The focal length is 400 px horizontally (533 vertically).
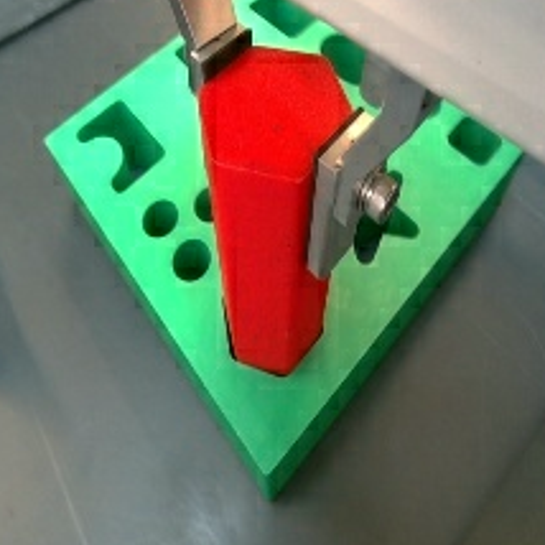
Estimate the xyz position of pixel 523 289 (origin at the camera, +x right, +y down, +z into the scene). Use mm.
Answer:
(162, 8, 265)

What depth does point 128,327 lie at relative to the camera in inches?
10.30

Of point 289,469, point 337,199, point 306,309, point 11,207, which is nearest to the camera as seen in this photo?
point 337,199

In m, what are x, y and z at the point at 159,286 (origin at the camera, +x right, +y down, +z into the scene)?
(-0.062, 0.006, 0.215)

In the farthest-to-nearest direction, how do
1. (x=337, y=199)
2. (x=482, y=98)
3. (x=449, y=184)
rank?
(x=449, y=184) > (x=337, y=199) > (x=482, y=98)

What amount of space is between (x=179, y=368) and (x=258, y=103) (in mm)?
157

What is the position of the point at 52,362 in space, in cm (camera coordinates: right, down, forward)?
(-14.6, 4.5, 25.2)

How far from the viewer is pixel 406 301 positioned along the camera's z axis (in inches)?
8.18

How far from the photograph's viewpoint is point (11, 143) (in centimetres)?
34.1

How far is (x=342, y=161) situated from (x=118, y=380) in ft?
0.634

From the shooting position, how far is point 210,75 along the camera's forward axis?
0.442 ft

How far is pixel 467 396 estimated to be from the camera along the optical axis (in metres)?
0.236

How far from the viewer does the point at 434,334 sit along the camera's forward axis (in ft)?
0.830

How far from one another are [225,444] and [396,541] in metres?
0.099

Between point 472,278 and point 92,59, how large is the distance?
0.368 m

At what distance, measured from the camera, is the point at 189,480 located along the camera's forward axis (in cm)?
22.0

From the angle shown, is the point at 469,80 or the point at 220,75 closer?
the point at 469,80

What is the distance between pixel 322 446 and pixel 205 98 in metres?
0.159

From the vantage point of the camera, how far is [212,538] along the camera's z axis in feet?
0.679

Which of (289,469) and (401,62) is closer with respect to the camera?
(401,62)

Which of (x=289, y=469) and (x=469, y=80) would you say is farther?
(x=289, y=469)

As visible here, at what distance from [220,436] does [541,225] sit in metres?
0.244

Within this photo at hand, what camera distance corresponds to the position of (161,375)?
24.6 cm
